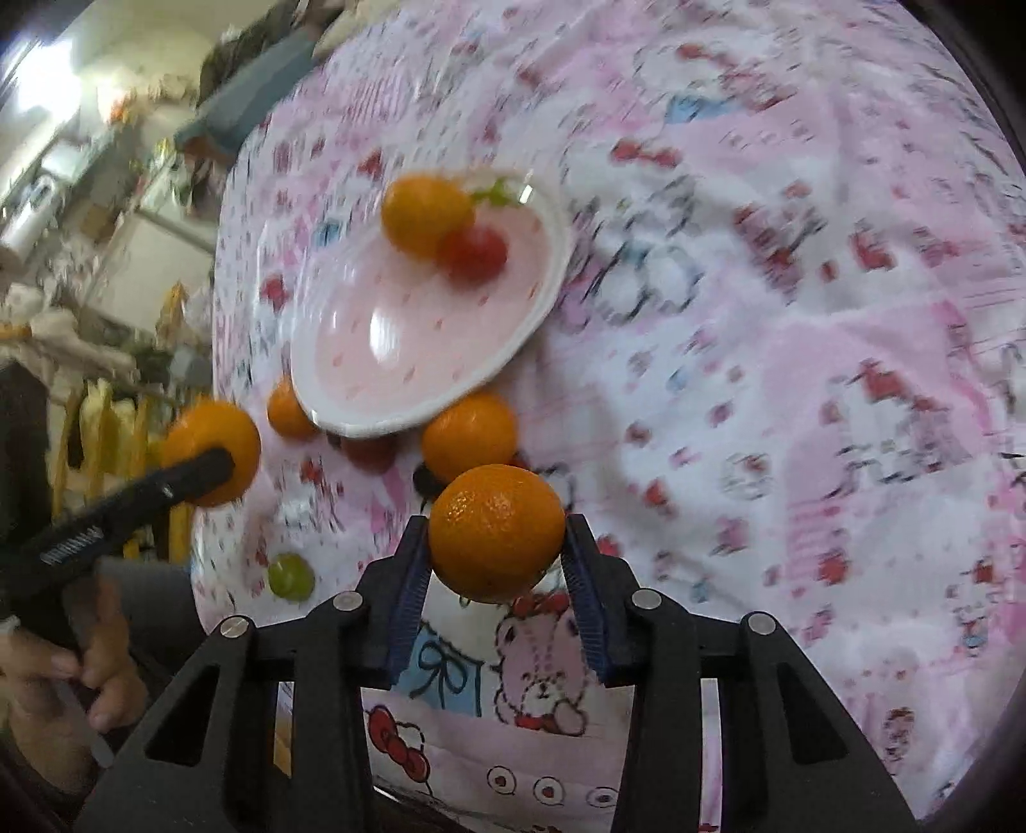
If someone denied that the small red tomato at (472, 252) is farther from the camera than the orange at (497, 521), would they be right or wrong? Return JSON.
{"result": "wrong"}
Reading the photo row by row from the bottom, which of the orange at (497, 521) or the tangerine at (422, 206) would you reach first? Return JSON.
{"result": "the orange"}
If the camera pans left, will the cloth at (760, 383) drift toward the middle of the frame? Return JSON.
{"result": "no"}
